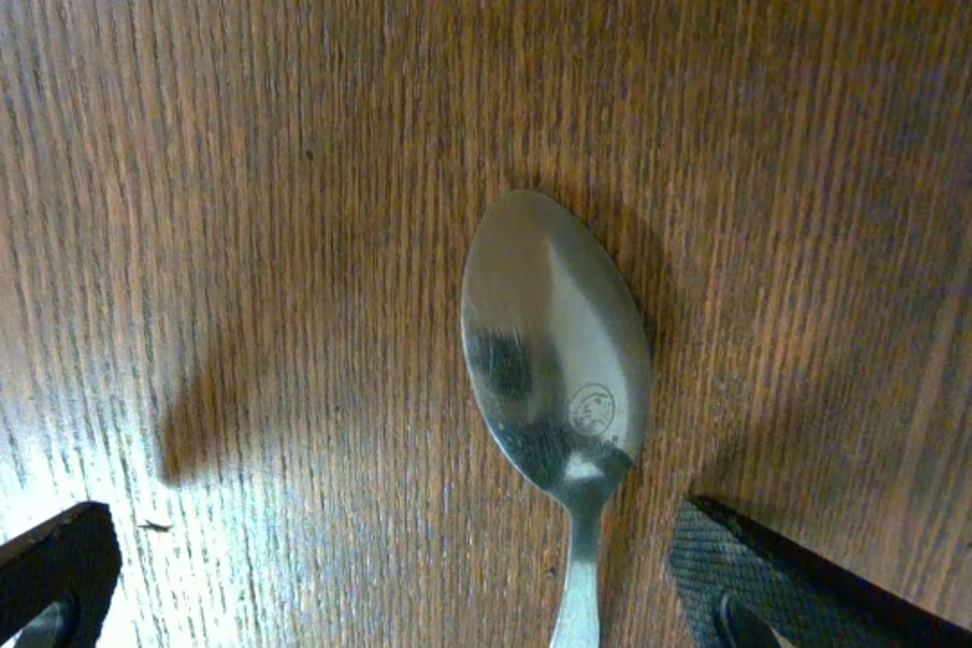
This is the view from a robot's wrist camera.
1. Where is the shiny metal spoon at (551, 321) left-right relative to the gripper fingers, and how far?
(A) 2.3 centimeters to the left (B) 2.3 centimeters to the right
B
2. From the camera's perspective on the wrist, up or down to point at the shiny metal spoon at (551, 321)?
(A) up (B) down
A
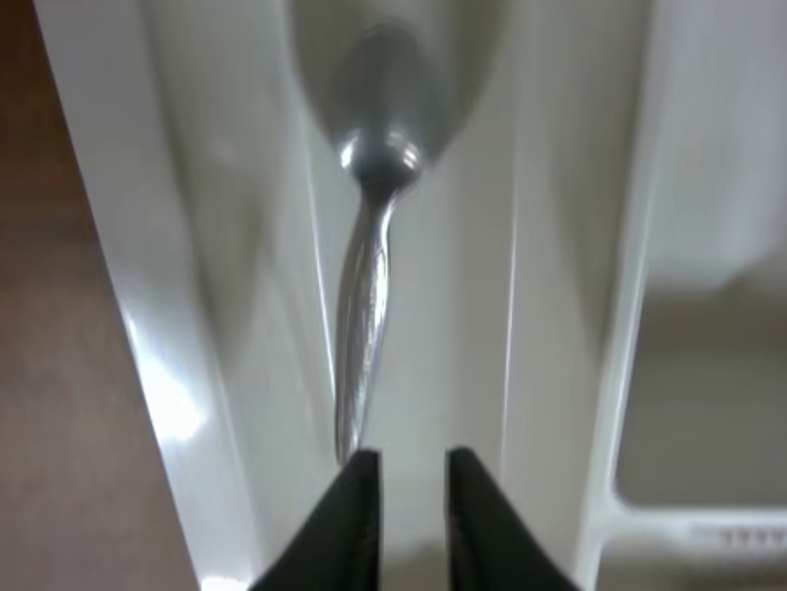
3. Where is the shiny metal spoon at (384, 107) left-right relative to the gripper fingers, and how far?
0.7 centimeters to the left.
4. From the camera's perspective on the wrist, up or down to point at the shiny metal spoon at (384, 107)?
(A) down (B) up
B
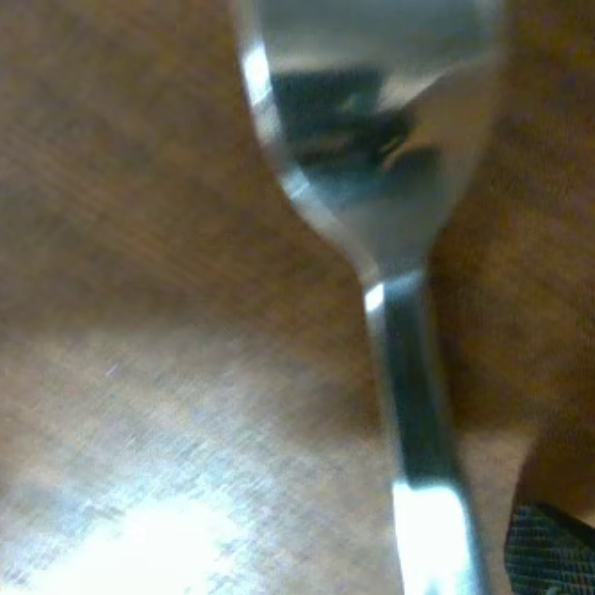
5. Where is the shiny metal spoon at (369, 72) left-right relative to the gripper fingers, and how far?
1.9 centimeters to the right.
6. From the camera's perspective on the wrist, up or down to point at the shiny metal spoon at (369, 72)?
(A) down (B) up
B
